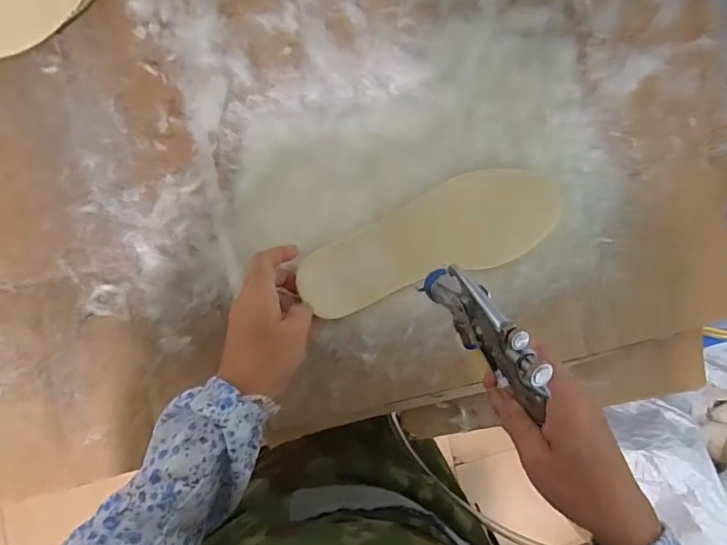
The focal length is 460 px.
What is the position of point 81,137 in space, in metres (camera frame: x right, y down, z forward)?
(-0.267, -0.129, 0.469)

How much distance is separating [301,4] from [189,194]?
0.673ft

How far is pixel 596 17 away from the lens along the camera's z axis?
0.483m

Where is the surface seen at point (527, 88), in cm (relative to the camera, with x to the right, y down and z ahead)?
(17.5, -19.6, 47.5)

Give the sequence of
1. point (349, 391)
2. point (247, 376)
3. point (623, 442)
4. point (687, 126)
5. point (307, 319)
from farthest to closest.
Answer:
point (623, 442) → point (687, 126) → point (349, 391) → point (307, 319) → point (247, 376)

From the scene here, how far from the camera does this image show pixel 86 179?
1.513 feet

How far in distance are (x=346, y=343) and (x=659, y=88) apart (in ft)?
1.453

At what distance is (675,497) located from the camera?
878 millimetres

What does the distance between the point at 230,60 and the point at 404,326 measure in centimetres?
29.0

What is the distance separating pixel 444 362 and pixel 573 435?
0.176 meters

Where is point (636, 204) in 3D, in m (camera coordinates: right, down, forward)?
(0.298, -0.075, 0.474)

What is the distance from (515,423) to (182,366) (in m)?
0.308

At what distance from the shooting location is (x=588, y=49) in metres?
0.478

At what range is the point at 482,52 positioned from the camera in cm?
46.6

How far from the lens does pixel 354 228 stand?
427mm

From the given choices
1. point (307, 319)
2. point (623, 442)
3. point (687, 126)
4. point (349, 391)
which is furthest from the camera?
point (623, 442)

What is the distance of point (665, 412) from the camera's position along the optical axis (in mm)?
915

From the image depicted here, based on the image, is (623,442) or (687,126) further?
(623,442)

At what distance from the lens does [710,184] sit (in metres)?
0.501

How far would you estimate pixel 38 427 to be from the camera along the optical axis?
442mm

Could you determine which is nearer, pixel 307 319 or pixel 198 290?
pixel 307 319

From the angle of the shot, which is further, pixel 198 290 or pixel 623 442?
pixel 623 442

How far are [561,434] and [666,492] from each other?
0.871 metres
